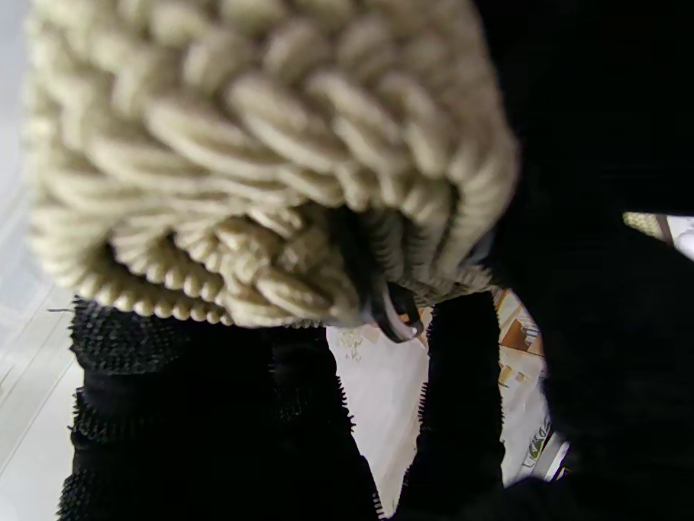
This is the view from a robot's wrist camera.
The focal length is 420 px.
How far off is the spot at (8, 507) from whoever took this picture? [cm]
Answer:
Around 34.2 cm.
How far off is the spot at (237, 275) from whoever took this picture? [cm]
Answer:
Around 6.5 cm.
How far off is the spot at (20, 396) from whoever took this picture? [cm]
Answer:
Around 33.9 cm.
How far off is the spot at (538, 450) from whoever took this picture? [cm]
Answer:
Around 129.6 cm.
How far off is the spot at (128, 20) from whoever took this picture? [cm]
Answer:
Around 4.5 cm.
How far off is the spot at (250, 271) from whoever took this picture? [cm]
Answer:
Around 6.4 cm.
